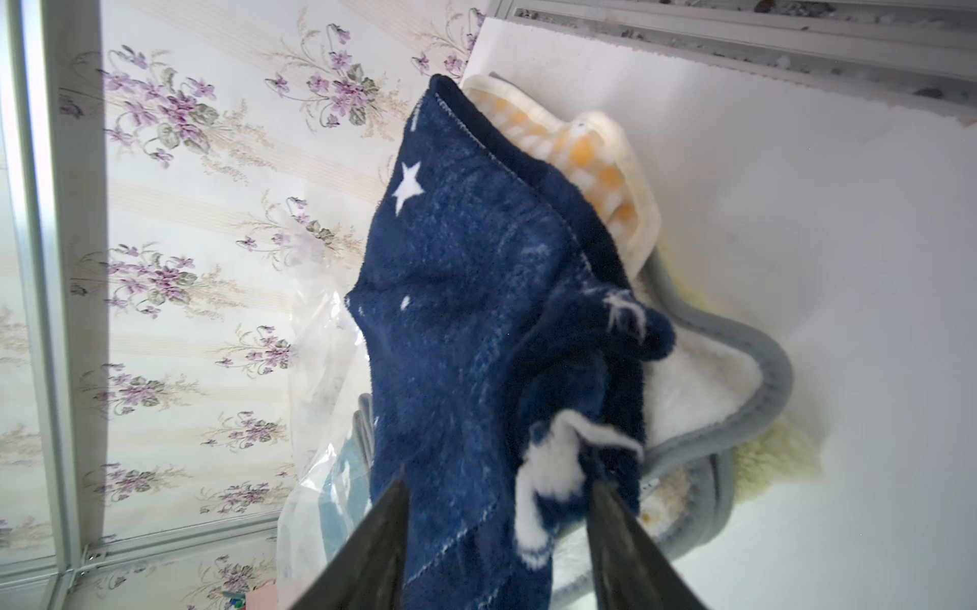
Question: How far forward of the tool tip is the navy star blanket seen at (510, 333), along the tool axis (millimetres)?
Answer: 60

